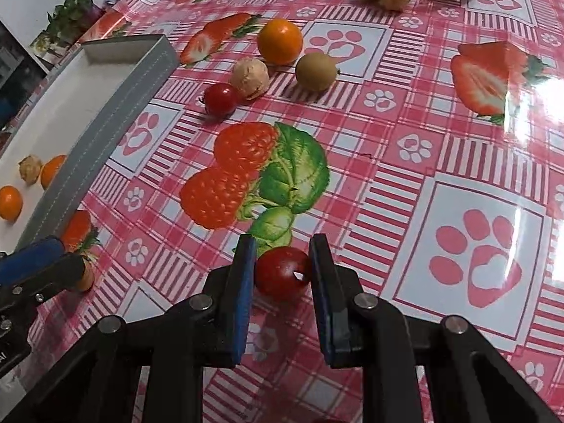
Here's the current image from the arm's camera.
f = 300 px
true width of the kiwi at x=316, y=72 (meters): 0.027
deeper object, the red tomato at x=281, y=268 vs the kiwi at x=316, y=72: kiwi
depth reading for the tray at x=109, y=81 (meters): 0.304
